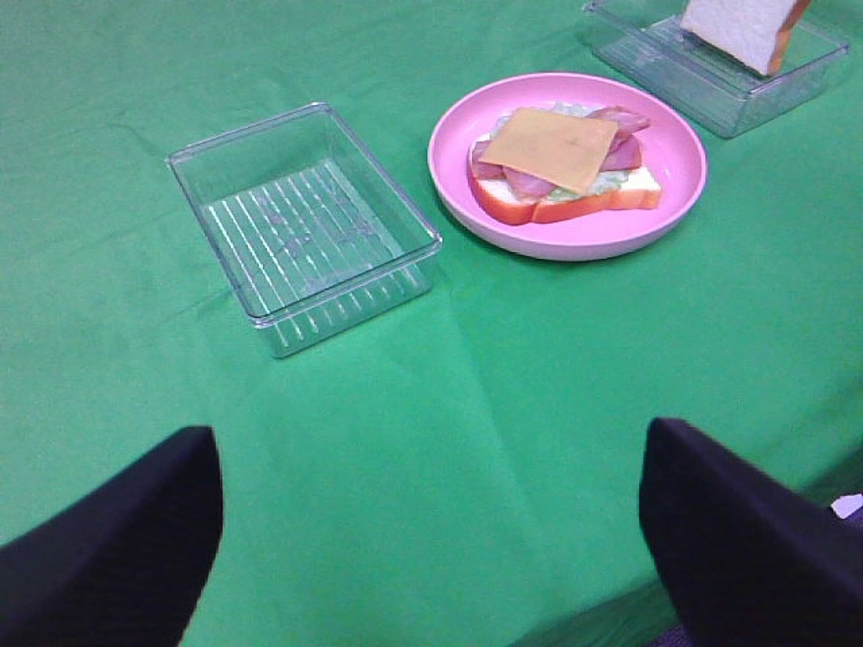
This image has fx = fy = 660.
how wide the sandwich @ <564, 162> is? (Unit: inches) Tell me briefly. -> The sandwich @ <564, 162>: about 5.2 in.
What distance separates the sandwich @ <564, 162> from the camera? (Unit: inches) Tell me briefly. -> It's 19.9 in away.
